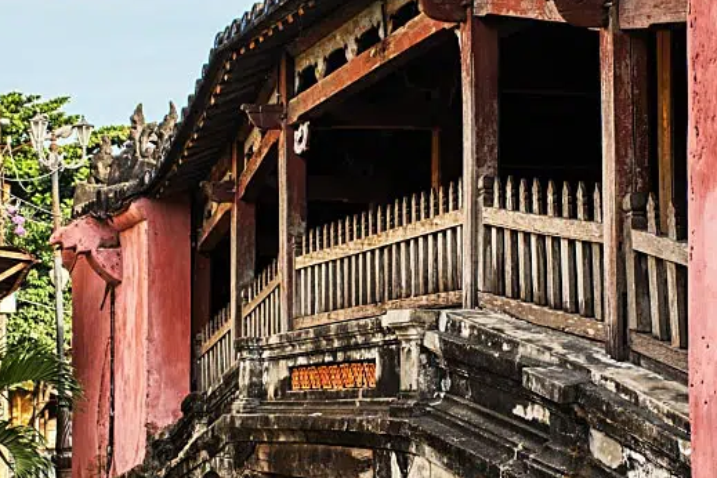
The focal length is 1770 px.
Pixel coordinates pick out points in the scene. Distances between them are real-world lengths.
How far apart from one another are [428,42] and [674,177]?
5.62ft

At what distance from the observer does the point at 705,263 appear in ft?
19.0

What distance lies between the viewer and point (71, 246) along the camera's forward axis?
22.5 meters

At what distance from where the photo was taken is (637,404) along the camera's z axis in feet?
22.6

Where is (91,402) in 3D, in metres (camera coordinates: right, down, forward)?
(-3.41, 2.10, 22.69)

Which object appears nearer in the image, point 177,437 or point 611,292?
point 611,292

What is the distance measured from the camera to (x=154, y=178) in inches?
715

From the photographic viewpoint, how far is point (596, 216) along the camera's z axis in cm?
851

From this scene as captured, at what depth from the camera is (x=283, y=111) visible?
1324 cm

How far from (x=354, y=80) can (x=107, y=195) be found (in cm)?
972

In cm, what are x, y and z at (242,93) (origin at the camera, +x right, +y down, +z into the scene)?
(-93, -117, 1439)

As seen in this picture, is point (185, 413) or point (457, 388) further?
point (185, 413)

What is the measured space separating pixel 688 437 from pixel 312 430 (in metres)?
4.71

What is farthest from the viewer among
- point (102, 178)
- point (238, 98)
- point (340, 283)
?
point (102, 178)

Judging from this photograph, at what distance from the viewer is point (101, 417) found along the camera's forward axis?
863 inches

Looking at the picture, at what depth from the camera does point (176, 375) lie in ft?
62.4

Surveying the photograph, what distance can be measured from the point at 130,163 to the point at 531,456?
13.6 m

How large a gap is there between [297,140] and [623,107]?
16.5 ft

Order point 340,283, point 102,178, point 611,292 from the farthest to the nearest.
1. point 102,178
2. point 340,283
3. point 611,292

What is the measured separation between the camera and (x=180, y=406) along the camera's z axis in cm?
1849

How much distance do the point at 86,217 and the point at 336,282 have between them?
1069 cm

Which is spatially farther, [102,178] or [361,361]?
[102,178]

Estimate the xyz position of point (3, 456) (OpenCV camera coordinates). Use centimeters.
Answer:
(-309, 189, 1542)
